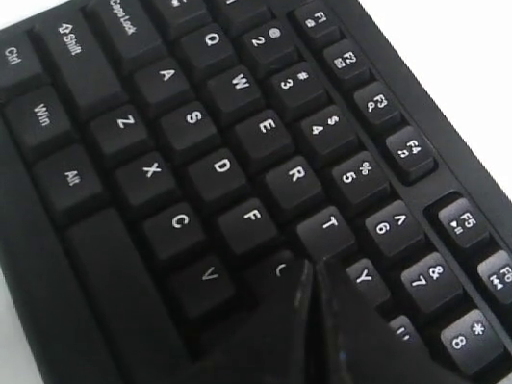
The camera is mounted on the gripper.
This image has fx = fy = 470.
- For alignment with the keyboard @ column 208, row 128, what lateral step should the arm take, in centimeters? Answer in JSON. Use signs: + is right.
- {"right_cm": -3.2}
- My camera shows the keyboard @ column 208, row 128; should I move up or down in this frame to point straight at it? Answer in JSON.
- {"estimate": "up"}
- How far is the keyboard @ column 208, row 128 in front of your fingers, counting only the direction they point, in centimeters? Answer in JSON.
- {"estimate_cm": 4.7}
